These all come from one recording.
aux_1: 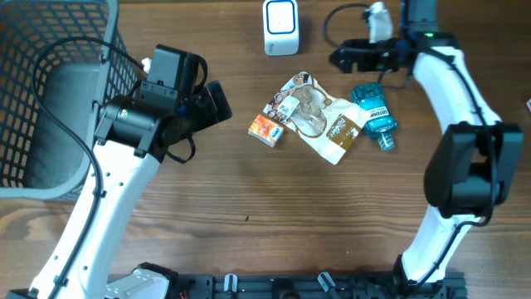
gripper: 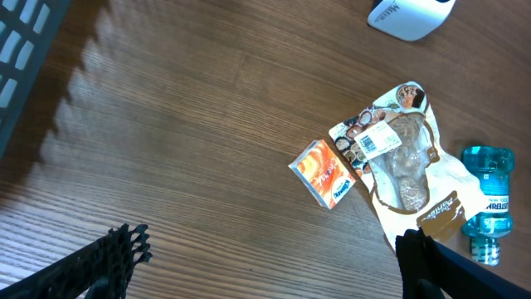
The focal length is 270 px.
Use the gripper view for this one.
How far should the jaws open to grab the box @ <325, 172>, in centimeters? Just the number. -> 7.4
